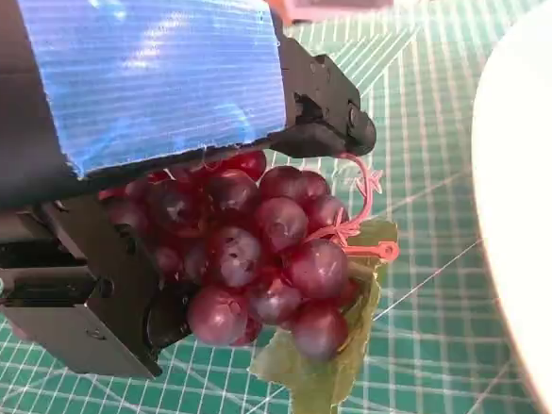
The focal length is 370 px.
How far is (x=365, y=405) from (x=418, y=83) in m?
0.198

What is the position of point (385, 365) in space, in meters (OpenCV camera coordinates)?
(0.042, 0.060, 0.139)

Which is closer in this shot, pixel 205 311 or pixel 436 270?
pixel 205 311

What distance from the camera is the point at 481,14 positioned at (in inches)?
10.80

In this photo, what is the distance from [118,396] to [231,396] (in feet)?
0.176

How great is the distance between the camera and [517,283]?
90 millimetres

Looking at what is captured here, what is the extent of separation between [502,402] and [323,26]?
1.016 feet

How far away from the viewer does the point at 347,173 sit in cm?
20.7

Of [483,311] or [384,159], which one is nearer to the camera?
[483,311]

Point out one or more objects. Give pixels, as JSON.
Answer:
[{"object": "green leaf", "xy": [320, 377]}]

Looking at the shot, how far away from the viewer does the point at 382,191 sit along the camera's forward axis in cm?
19.3

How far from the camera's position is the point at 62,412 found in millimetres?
164

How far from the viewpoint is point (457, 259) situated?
0.158m

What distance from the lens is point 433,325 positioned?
144mm

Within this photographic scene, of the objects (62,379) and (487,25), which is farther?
(487,25)

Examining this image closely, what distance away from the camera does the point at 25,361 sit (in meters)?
0.187

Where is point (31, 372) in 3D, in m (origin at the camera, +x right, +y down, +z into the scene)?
(-0.121, 0.082, 0.182)

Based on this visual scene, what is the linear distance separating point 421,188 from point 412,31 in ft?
0.535
